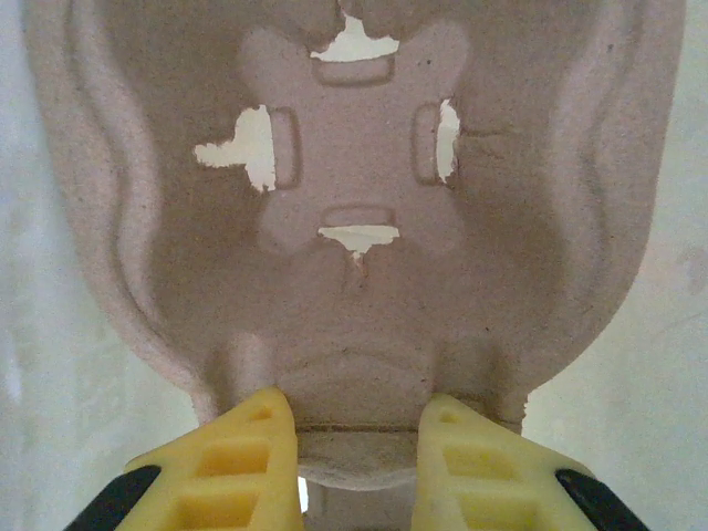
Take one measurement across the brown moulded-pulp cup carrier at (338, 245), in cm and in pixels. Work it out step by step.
Physical size ≈ 10.6 cm
Edges: (80, 245), (643, 245)
Size in the image = 643 − 80 = 563 px
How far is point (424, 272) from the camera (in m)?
0.10
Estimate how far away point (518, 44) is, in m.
0.08
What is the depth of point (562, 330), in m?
0.09
